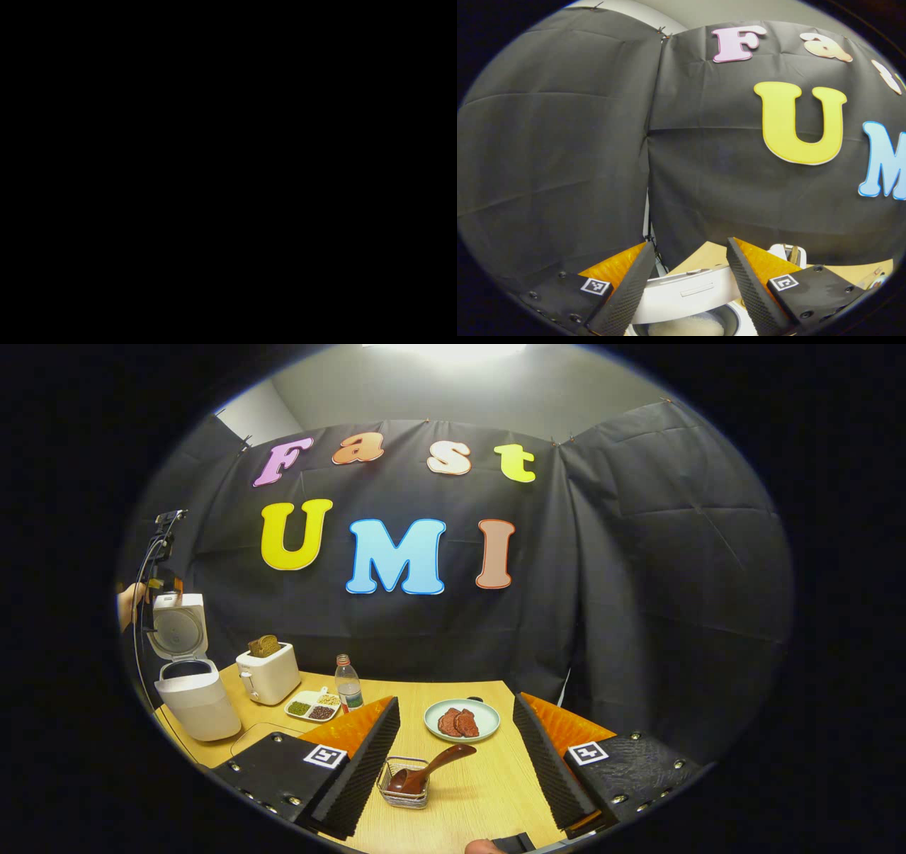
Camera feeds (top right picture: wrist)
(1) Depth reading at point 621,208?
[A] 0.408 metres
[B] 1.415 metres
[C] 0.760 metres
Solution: C
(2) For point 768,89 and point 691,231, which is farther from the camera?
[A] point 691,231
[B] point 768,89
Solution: A
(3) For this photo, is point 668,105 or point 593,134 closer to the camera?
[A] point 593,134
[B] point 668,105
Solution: A
